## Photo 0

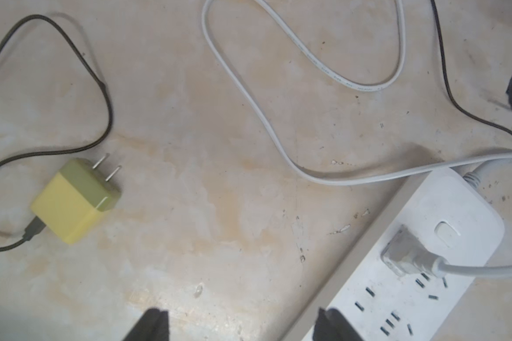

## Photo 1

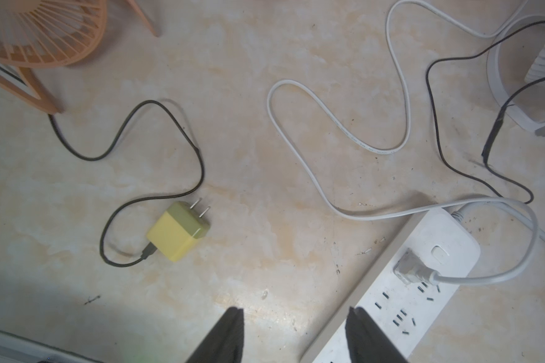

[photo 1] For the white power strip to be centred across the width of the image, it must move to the left.
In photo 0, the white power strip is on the right.
